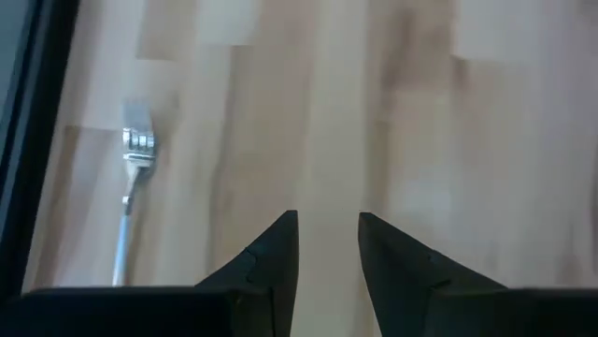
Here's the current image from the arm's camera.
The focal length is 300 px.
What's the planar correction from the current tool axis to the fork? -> 12.4 centimeters left, 1.0 centimeters up.
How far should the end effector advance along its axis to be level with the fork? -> 10.8 centimeters.
